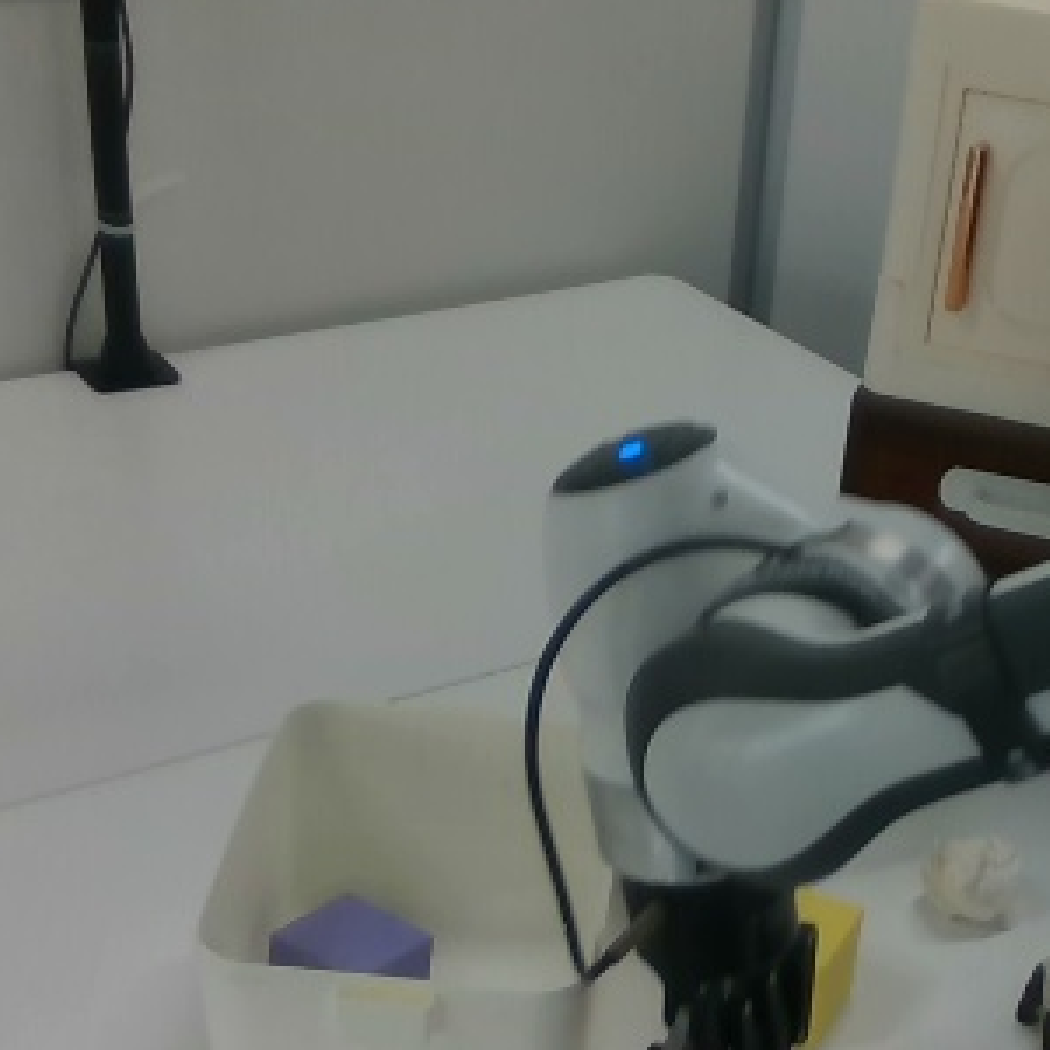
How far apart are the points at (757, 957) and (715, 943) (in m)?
0.021
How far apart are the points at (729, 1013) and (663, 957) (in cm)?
4.6
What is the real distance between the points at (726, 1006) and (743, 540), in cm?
22.7
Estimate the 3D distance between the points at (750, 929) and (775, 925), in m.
0.014
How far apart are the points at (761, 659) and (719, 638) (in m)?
0.021
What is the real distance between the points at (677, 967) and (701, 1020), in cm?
2.7
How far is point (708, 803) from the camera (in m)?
0.727
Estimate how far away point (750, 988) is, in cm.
95.0
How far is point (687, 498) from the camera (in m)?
0.800
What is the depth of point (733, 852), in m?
0.736
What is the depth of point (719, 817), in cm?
72.8
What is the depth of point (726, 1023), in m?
0.934
